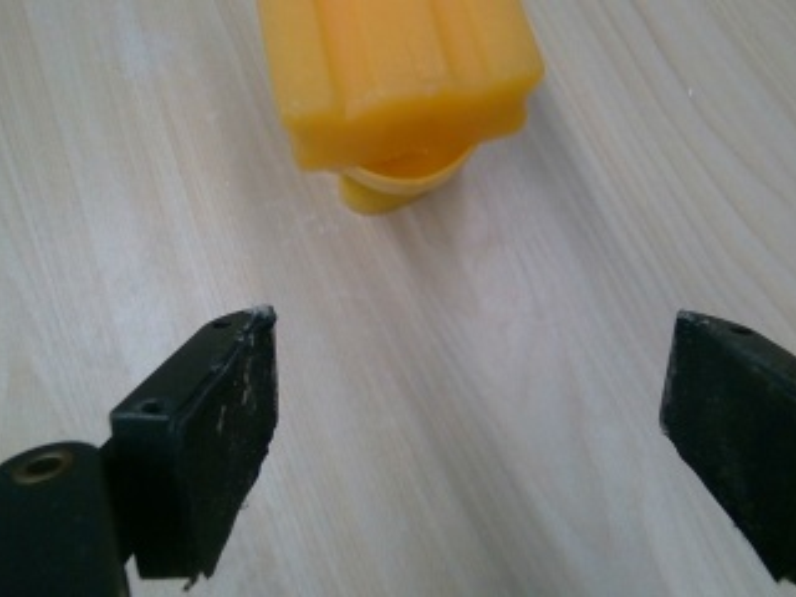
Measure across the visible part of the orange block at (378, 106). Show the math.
Physical size ~ 6.8 cm
Opposite edges: (277, 106), (526, 106)
Apparent size = 526 - 277 = 249 px
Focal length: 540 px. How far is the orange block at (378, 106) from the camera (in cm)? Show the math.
Depth = focal length * physical size / apparent size = 540 * 6.8 / 249 = 14.7 cm
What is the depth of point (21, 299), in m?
0.208
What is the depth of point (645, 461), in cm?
19.8
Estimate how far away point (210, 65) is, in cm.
24.1
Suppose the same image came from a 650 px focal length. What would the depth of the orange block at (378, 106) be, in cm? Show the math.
Depth = focal length * physical size / apparent size = 650 * 6.8 / 249 = 17.8 cm
